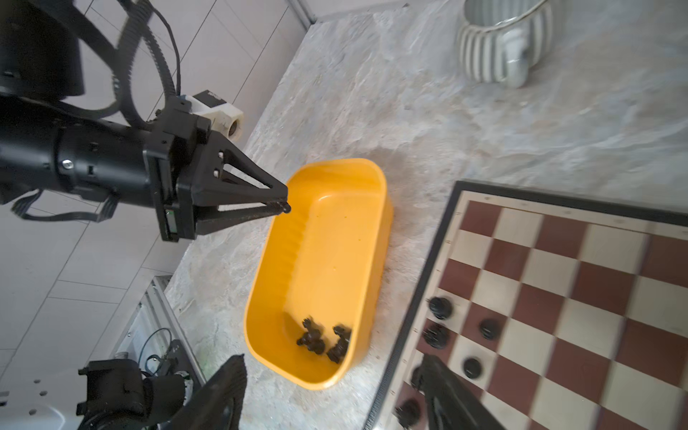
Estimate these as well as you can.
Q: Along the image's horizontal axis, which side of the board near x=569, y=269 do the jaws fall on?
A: Left
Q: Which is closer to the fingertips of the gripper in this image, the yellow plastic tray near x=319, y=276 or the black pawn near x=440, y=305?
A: The black pawn
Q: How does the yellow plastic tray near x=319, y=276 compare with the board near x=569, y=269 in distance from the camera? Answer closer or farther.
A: Farther
